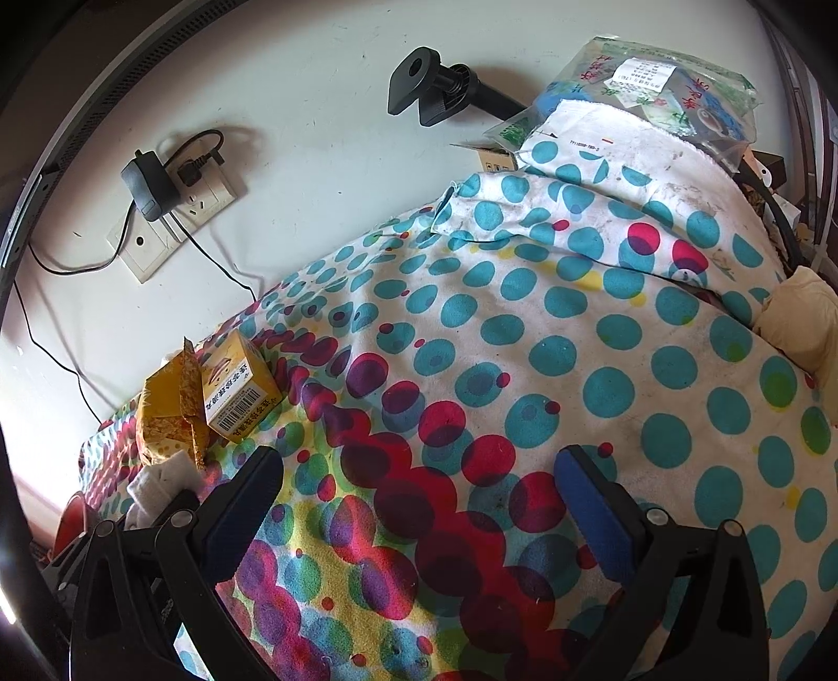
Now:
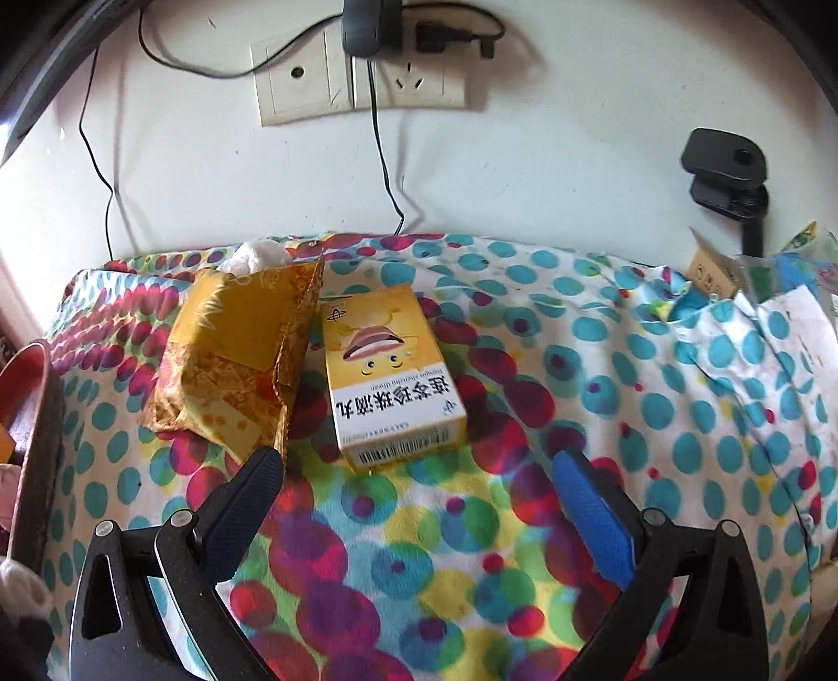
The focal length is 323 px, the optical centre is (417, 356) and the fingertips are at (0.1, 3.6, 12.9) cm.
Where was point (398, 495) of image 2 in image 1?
[255, 443]
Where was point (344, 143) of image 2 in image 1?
[190, 266]
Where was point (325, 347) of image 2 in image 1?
[202, 385]
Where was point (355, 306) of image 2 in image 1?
[214, 357]
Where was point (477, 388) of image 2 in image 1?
[283, 362]
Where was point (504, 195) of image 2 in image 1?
[298, 231]
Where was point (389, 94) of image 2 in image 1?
[192, 222]
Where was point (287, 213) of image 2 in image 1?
[189, 328]
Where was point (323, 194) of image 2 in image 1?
[199, 303]
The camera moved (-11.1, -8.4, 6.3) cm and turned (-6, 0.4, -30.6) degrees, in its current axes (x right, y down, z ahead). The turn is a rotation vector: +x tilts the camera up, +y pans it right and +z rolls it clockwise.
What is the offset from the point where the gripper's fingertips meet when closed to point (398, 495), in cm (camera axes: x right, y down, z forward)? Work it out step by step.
Match in image 1: (255, 443)
Lens distortion: significant, but it mostly cancels in the depth
Corrected for the turn = (255, 443) rotated by (6, -0.4, 30.6) degrees = (241, 316)
Parallax in y = 316 - 495 = -179 px
Pixels from centre = 316 - 356 = -40 px
Depth = (focal length × move down - pixels from centre × move ahead) / parallax = (323 × (-8.4) - (-40) × 6.3) / (-179) = (-2713.2 - (-252)) / (-179) = -2461.2 / (-179) = 13.7 cm
Right of the camera ≈ -0.8 cm
Down from the camera ≈ 6.3 cm
From the fingertips = (right, down, depth) - fingertips = (-0.8, 6.3, 13.7) - (0.1, 3.6, 12.9) = (-0.9, 2.7, 0.8) cm
If I closed now, would that point be between the fingertips? no
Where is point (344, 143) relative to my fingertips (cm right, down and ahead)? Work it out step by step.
Match in image 1: (190, 266)
Lens distortion: too large to triangulate
Depth ≈ 21.8 cm
Right of the camera ≈ -6.0 cm
Down from the camera ≈ -17.4 cm
From the fingertips = (right, down, depth) - fingertips = (-6.0, -17.4, 21.8) - (0.1, 3.6, 12.9) = (-6.1, -21.0, 8.9) cm
If I closed now, would that point be between the fingertips? no
